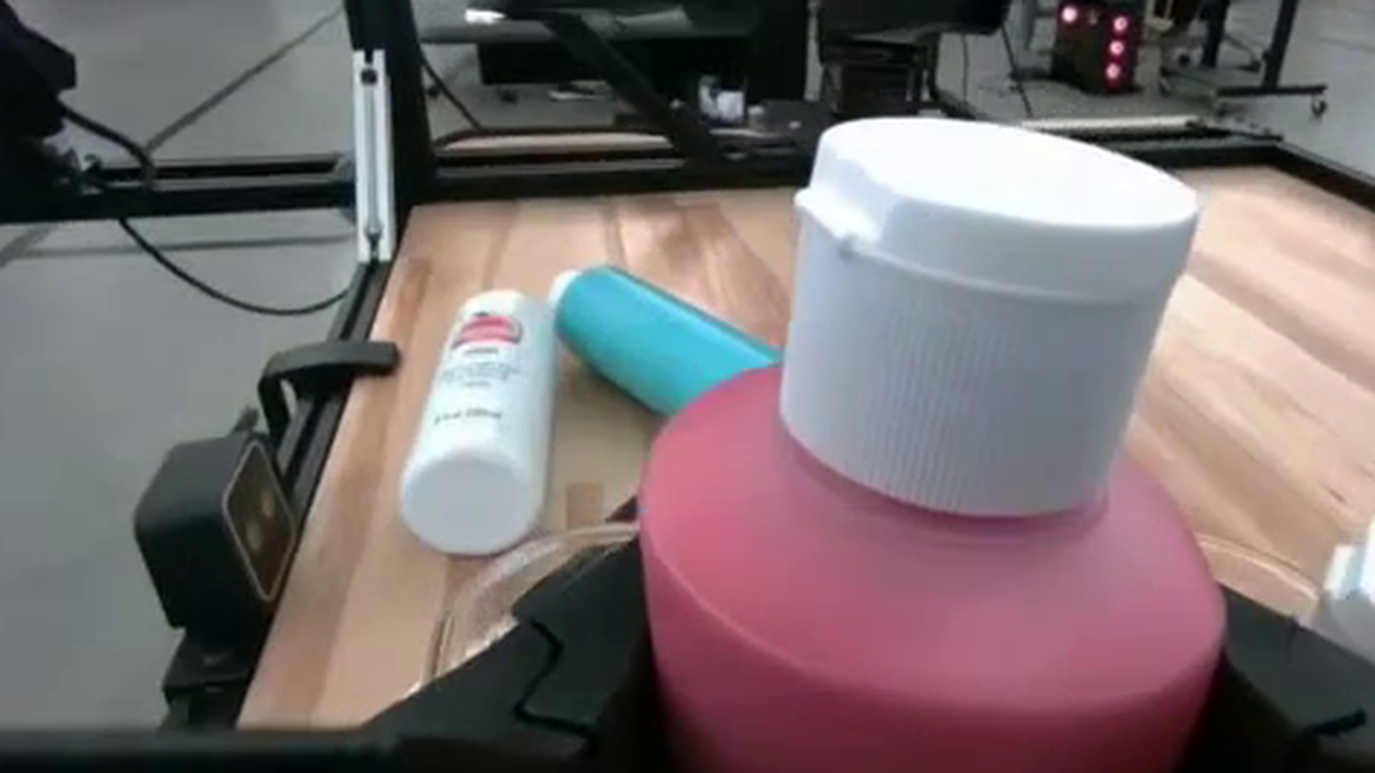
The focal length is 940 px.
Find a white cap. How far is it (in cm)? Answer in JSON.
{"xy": [994, 253], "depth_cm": 5.6}
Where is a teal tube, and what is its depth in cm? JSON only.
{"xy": [652, 340], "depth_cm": 41.5}
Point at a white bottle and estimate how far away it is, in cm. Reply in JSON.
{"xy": [473, 493], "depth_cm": 32.9}
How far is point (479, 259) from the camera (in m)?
0.60
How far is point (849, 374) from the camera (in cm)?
6.2
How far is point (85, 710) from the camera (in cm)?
129.5
